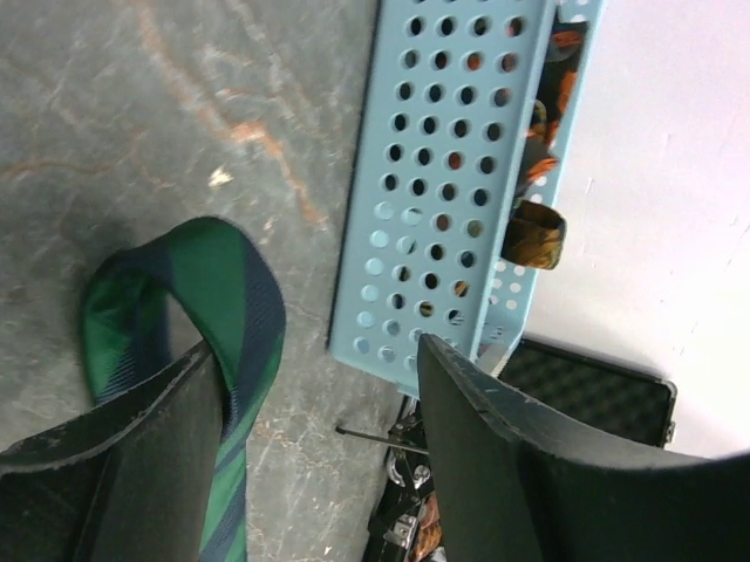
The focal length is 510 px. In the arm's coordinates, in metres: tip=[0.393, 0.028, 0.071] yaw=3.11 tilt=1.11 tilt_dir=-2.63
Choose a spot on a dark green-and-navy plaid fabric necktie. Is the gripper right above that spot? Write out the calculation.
Dark green-and-navy plaid fabric necktie: pixel (202, 266)
Spot straight below the gripper: (185, 306)
Offset right in the image ≈ -0.022 m (measured in the arm's xy plane; from this camera angle, the point appears right of the landing spot)
Offset up in the image ≈ 0.028 m
Image right, in the arm's axes = (cos(yaw), sin(yaw)) = (cos(3.11), sin(3.11)) = (-1.000, 0.032)
Image up, in the arm's axes = (-sin(yaw), cos(yaw)) = (-0.032, -1.000)
Move = offset right × image right + offset up × image up = -0.022 × (-1.000, 0.032) + 0.028 × (-0.032, -1.000) = (0.021, -0.029) m
Goal = tip + move = (0.393, 0.028) + (0.021, -0.029) = (0.414, -0.001) m
Distance to move = √(0.021² + (-0.029)²) = 0.036 m
Lined up (within 0.02 m)? 0.036 ≥ 0.02, so no
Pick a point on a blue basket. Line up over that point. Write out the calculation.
Blue basket: pixel (425, 280)
Spot straight below the gripper: (185, 306)
Offset right in the image ≈ 0.119 m
Offset up in the image ≈ -0.024 m (measured in the arm's xy plane; from this camera angle, the point appears above the landing spot)
Image right, in the arm's axes = (cos(yaw), sin(yaw)) = (cos(3.11), sin(3.11)) = (-1.000, 0.032)
Image up, in the arm's axes = (-sin(yaw), cos(yaw)) = (-0.032, -1.000)
Move = offset right × image right + offset up × image up = 0.119 × (-1.000, 0.032) + (-0.024) × (-0.032, -1.000) = (-0.118, 0.028) m
Goal = tip + move = (0.393, 0.028) + (-0.118, 0.028) = (0.275, 0.056) m
Distance to move = √((-0.118)² + 0.028²) = 0.121 m
Lined up to begin with (within 0.02 m)? 0.121 ≥ 0.02, so no
